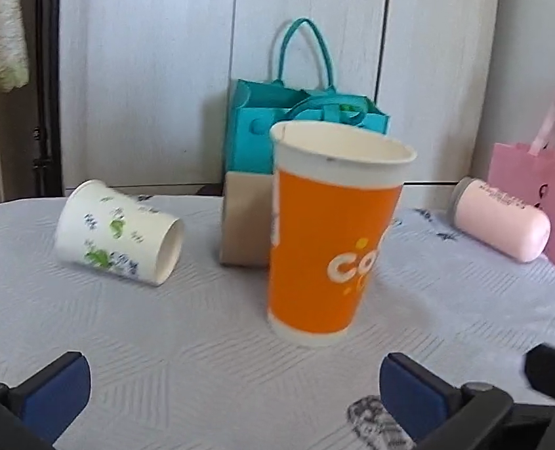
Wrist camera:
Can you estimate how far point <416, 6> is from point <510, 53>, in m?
About 0.299 metres.
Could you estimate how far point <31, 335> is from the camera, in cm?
Estimated at 28.0 centimetres.
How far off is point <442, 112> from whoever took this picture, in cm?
Somewhere near 117.5 centimetres.
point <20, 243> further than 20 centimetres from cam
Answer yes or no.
Yes
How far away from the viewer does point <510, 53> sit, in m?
Looks like 1.114 metres.
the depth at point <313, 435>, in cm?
The depth is 24.4 centimetres.
